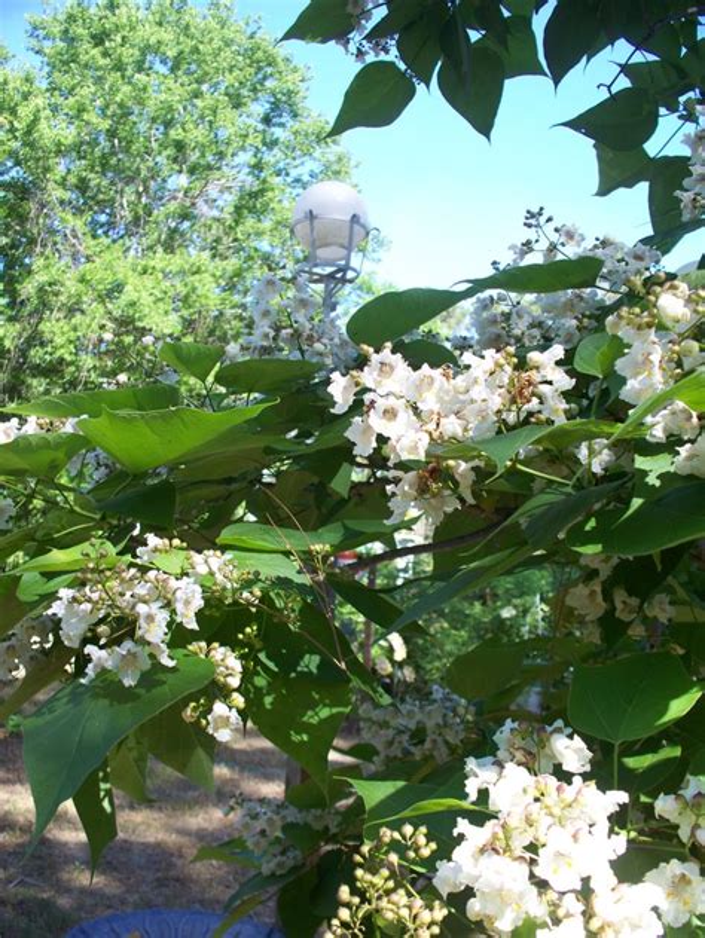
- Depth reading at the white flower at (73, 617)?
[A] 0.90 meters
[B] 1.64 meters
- [B] 1.64 meters
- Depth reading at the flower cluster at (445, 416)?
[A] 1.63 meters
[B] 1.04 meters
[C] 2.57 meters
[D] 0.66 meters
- [A] 1.63 meters
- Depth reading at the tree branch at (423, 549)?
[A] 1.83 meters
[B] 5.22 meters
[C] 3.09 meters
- [A] 1.83 meters
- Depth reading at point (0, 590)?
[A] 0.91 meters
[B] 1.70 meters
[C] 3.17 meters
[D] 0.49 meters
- [B] 1.70 meters
